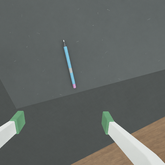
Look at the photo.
Along the viewing direction, how far away is the spot at column 103, row 104? (Unit: cm) Write numbers in words.
Answer:
Thirty-three centimetres.
Is it the spot at column 64, row 104 or the spot at column 30, row 71 that's farther from the camera?
Answer:
The spot at column 64, row 104.
At what distance from the camera does the pen at column 69, row 65 appear? (Unit: cm) Write numbers in words.
Answer:
Twenty-eight centimetres.
I need the actual distance from the pen at column 69, row 65 to the spot at column 21, row 21, not the on-screen one. (Unit: cm) Write numbers in words.
Answer:
Fifteen centimetres.
